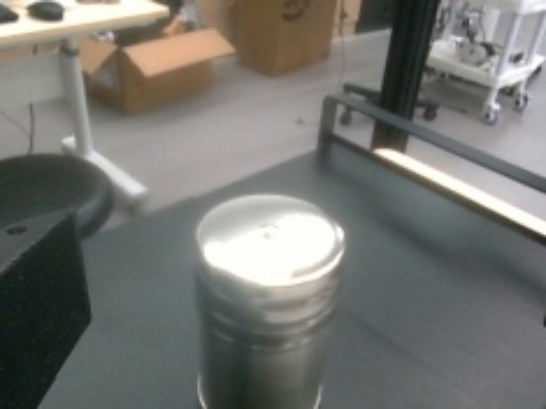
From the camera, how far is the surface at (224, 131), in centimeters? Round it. About 216 centimeters.
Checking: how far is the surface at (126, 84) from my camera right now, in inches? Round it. 83 inches.
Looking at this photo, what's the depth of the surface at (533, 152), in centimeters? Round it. Depth: 222 centimeters.
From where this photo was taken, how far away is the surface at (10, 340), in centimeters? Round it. Maybe 7 centimeters.
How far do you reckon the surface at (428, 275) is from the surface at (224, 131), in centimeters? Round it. Roughly 196 centimeters in a straight line.
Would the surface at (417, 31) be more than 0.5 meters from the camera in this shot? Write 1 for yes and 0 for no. 1
